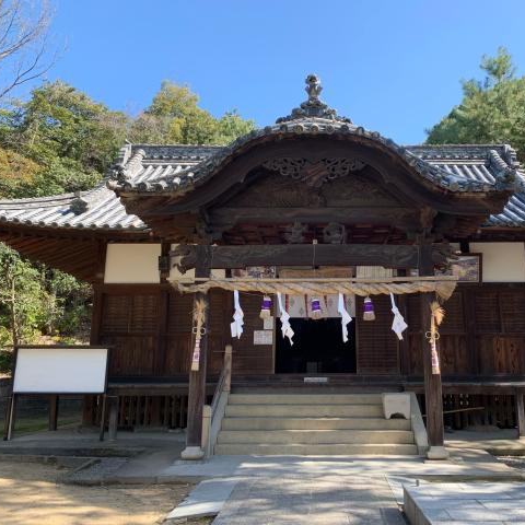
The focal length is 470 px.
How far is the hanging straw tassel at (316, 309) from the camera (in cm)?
828.9
